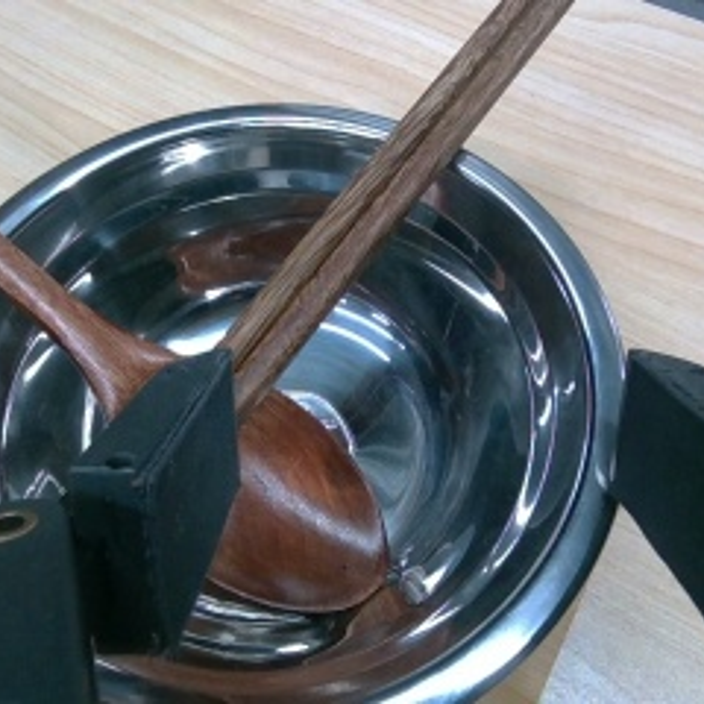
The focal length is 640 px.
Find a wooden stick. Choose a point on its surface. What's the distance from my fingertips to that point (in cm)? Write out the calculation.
Where the fingertips would meet: at (423, 388), depth ≈ 11.2 cm
Wooden stick: at (286, 312), depth ≈ 9.7 cm
Ahead = object depth - fingertip depth = 9.7 - 11.2 = -1.5 cm
Right of the fingertips ≈ -2.2 cm
Down from the fingertips ≈ -1.2 cm
Straight-line distance = sqrt(ahead^2 + right^2 + down^2) = sqrt((-1.5)^2 + (-2.2)^2 + (-1.2)^2) = 2.9 cm
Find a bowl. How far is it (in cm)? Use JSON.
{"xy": [456, 374], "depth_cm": 15.2}
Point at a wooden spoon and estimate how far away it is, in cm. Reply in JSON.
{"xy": [303, 550], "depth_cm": 12.9}
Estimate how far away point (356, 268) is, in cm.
10.7
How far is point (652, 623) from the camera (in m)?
0.14
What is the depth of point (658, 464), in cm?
8.4
